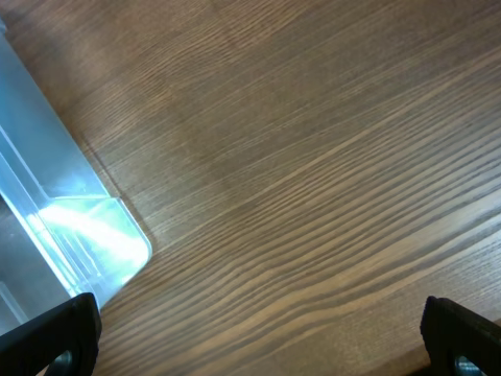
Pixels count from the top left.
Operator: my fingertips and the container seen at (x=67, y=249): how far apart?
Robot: It measures 7.3 in.
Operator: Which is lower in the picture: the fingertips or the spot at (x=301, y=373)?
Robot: The spot at (x=301, y=373) is lower in the picture.
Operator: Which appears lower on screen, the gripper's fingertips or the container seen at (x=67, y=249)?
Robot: The gripper's fingertips are lower in the camera image.
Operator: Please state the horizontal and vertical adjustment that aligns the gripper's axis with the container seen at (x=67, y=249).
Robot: Move the gripper 5.3 in left and 2.3 in down.
